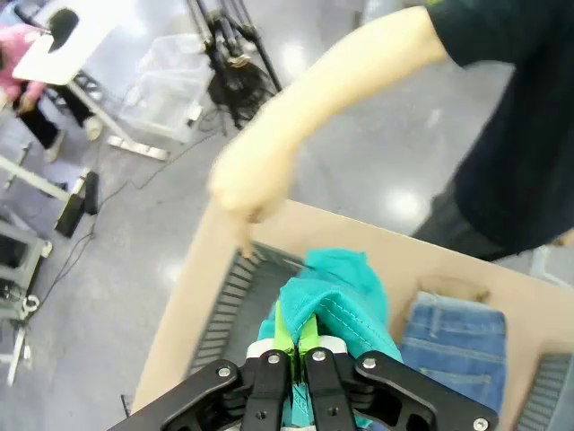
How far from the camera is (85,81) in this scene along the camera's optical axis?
199.2 centimetres

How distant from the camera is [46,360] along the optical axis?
1522mm

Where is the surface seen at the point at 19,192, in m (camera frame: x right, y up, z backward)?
(-2.191, 0.200, -2.010)

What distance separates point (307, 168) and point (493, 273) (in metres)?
1.20

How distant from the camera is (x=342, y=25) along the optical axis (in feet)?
6.41

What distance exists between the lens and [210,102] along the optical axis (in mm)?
1885

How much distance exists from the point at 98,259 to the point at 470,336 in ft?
6.16

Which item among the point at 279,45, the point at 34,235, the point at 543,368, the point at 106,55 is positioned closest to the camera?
the point at 543,368

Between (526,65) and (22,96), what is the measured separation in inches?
91.74

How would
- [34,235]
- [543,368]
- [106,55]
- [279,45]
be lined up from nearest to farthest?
1. [543,368]
2. [34,235]
3. [279,45]
4. [106,55]

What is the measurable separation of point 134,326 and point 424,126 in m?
1.92

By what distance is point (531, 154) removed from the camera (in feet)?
1.34

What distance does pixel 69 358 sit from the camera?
1.51m

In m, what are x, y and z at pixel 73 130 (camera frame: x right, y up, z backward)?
(-1.625, 0.661, -2.051)

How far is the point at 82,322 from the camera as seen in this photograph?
1576 mm

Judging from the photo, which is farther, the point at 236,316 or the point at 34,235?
the point at 34,235

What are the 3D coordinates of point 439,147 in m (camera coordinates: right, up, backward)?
(0.820, 0.371, -1.581)

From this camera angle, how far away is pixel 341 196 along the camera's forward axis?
1581 millimetres

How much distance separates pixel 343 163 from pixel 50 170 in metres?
2.11

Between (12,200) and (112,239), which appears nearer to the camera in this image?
(112,239)

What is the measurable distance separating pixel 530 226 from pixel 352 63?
19.94 inches

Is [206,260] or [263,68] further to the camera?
[263,68]

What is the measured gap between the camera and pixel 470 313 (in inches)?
18.58
